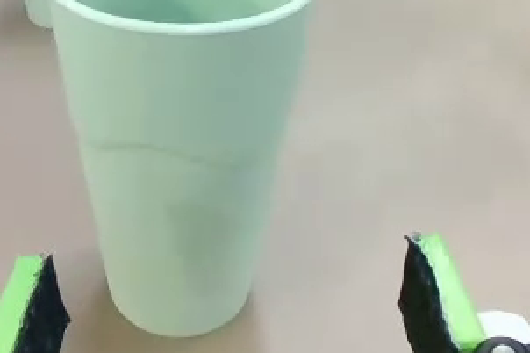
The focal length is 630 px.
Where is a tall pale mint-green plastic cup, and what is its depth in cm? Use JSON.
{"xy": [185, 86], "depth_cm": 18.0}
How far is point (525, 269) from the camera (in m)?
0.294
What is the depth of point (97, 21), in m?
0.174
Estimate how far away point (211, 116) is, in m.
0.189
